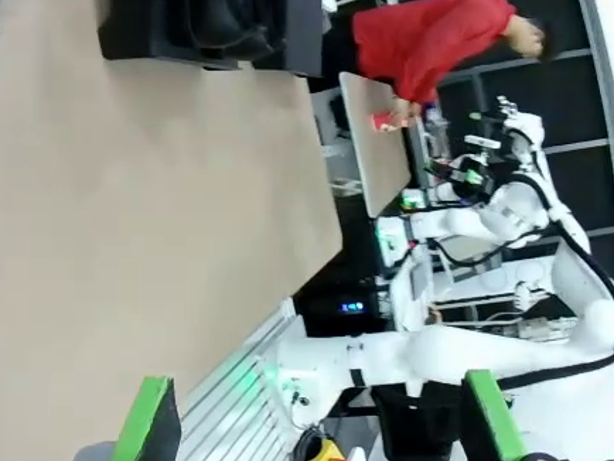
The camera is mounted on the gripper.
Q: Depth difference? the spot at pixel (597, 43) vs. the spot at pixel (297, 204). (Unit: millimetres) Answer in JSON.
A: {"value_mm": 2716}
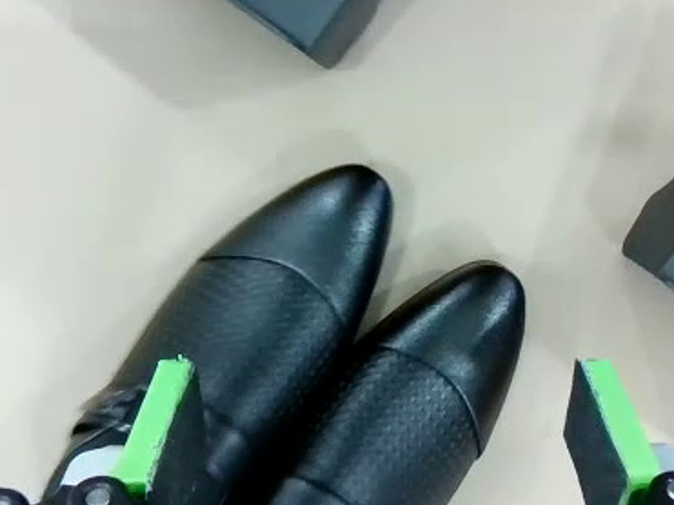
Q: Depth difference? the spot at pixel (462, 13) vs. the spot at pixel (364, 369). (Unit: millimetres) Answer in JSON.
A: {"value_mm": 57}
